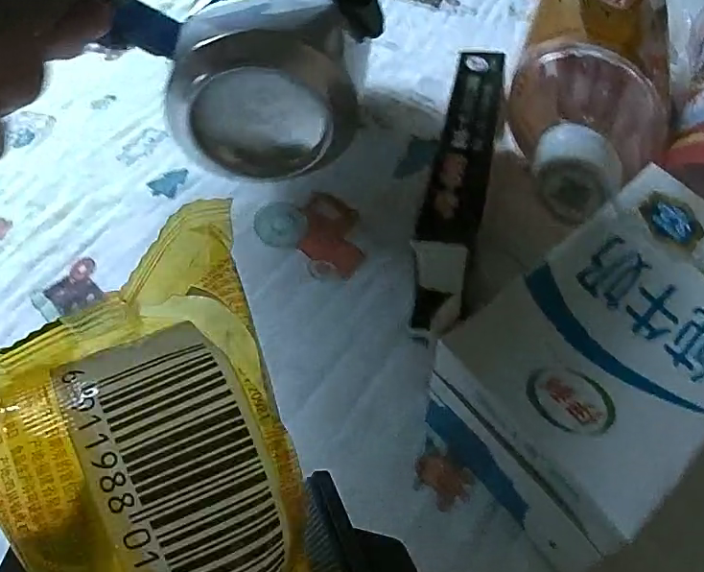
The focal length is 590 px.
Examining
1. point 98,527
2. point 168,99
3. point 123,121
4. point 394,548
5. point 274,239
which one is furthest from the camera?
point 123,121

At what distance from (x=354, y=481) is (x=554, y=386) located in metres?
0.06

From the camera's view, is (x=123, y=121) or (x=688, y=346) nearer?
(x=688, y=346)

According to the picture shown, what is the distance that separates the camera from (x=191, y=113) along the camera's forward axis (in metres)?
0.18

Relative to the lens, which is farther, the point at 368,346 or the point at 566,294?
the point at 368,346

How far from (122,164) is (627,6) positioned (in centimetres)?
23.4

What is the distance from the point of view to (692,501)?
5.81 inches

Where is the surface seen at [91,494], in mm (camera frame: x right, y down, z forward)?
(-35, 28, 71)

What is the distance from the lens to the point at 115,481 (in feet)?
0.24

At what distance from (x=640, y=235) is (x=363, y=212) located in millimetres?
104

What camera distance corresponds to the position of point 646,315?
0.14m

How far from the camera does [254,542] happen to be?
8.0cm

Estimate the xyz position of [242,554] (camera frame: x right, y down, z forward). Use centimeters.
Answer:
(-1.5, 3.9, 7.9)

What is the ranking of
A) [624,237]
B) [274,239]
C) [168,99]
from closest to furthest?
[624,237], [168,99], [274,239]

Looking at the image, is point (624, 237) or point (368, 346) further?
point (368, 346)

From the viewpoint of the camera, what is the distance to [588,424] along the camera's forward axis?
0.393 ft

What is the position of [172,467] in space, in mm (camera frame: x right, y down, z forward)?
(-24, 25, 76)

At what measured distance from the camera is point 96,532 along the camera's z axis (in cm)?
7.0

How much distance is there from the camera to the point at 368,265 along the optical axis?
0.674 feet

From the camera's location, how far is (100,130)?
0.883ft

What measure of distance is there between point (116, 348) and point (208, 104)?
11.6 cm

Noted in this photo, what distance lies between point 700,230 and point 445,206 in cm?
8.2

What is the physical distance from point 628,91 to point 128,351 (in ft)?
0.62
